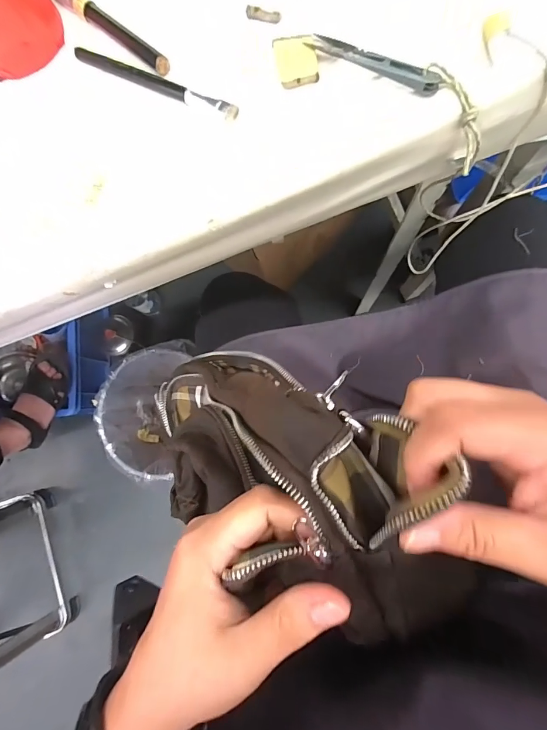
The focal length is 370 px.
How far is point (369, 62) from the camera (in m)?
0.259
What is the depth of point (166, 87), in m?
0.287
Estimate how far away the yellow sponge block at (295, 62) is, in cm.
27.7
